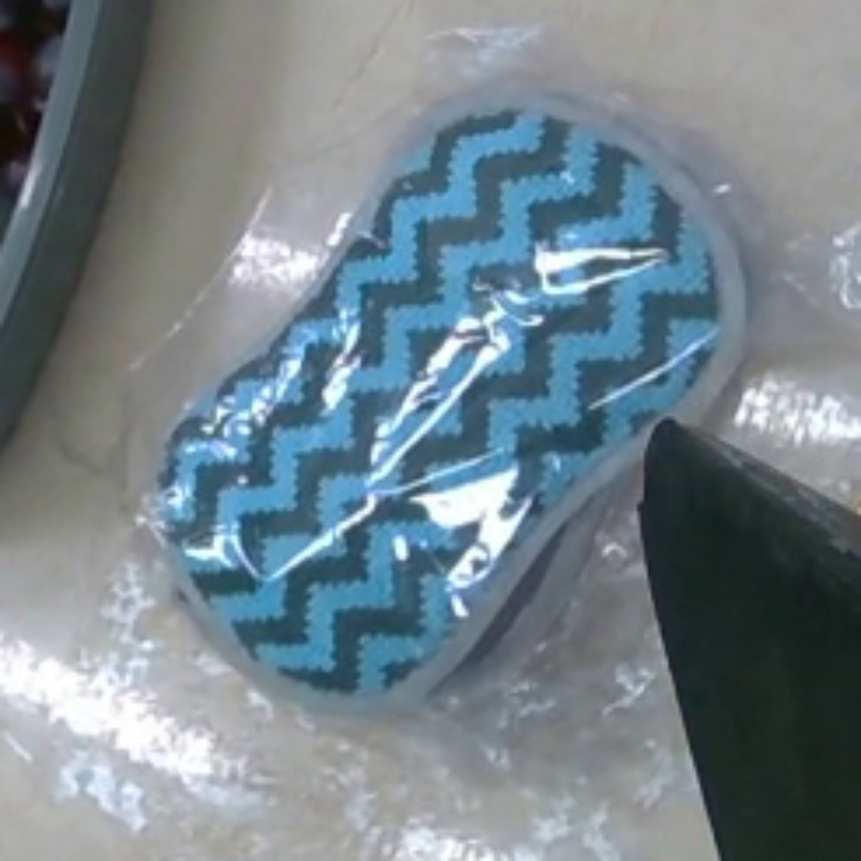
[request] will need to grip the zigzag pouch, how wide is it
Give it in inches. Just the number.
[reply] 3.1
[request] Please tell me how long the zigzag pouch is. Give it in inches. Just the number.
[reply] 6.0
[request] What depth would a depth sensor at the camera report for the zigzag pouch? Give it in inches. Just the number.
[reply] 12.0
